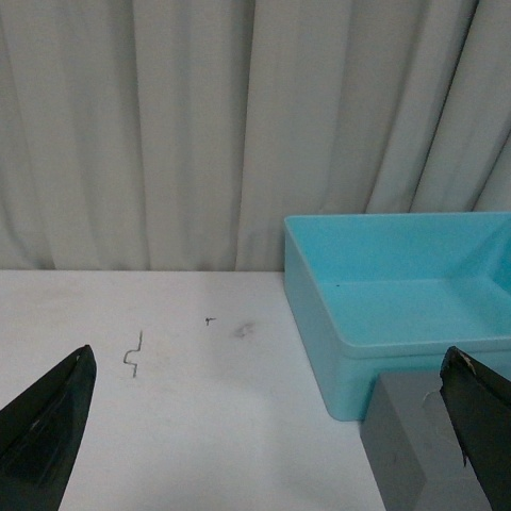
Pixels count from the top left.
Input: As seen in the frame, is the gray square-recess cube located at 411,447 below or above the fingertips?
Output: The gray square-recess cube located at 411,447 appears below the fingertips in the frame.
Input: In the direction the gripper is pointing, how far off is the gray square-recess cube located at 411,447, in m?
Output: Estimated 0.105 m.
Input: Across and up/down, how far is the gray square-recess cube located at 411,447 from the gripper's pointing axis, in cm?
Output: It's 11.9 cm right and 18.0 cm down.
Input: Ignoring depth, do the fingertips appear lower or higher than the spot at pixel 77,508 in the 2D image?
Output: In the 2D image, the fingertips appear higher than the spot at pixel 77,508.
